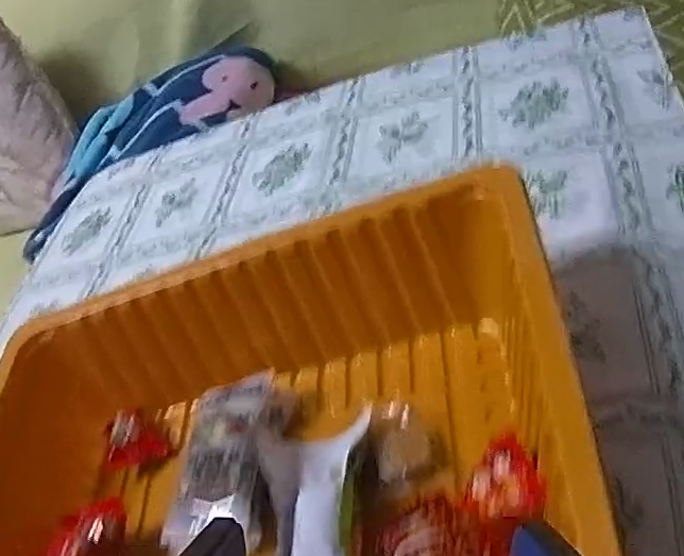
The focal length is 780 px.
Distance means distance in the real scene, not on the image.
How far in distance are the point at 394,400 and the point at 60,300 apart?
297 mm

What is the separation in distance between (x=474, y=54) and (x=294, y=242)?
277mm

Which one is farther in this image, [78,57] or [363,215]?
[78,57]

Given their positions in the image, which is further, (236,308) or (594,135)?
(594,135)

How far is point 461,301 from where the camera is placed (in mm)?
357

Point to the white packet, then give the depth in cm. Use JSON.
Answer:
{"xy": [318, 526], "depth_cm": 28.3}

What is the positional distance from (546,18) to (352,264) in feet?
2.531

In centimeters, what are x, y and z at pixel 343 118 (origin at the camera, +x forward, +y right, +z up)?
(56.4, 0.1, 11.4)

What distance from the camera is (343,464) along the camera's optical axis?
302 millimetres

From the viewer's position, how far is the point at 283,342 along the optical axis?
37.8 centimetres

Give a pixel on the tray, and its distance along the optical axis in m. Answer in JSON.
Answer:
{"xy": [296, 292], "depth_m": 0.366}

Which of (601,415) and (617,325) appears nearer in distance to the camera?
(601,415)

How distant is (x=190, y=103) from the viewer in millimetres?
1110

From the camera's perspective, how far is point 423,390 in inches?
13.56

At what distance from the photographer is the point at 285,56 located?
130.8cm

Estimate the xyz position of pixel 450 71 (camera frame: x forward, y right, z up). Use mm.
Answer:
(552, 76, 148)

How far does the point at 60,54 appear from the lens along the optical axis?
1398 millimetres

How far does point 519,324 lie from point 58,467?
0.238 meters

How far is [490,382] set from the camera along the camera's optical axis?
0.335 meters
